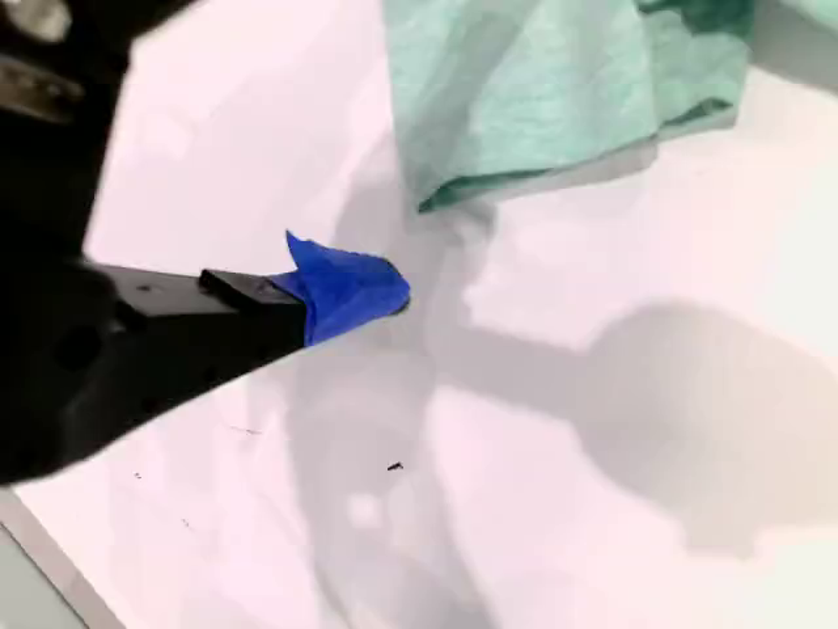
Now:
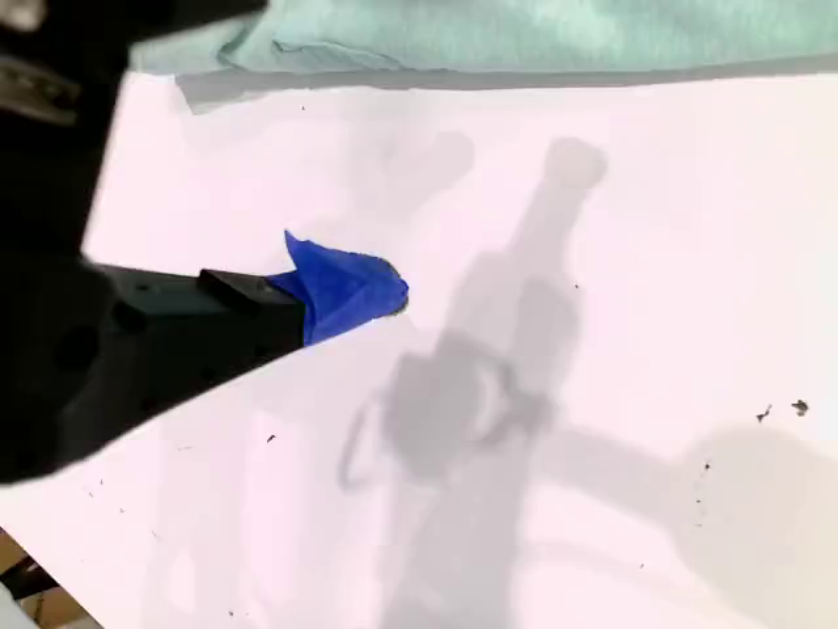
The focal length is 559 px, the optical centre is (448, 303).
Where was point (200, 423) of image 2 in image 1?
[364, 436]
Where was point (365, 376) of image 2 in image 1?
[730, 474]
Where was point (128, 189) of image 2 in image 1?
[269, 38]
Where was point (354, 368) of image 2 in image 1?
[702, 451]
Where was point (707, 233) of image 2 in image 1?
out of view
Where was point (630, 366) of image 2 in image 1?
out of view
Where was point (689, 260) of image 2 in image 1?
out of view
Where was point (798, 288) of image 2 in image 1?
out of view
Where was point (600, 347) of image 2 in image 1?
out of view
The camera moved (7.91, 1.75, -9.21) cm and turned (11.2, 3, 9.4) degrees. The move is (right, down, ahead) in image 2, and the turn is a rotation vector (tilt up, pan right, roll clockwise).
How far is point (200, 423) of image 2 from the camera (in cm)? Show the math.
Match in image 1: (364, 436)
Lens distortion: too large to triangulate
Depth: about 23.1 cm
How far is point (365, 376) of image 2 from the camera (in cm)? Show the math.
Match in image 1: (730, 474)
Lens distortion: too large to triangulate
Depth: about 18.9 cm
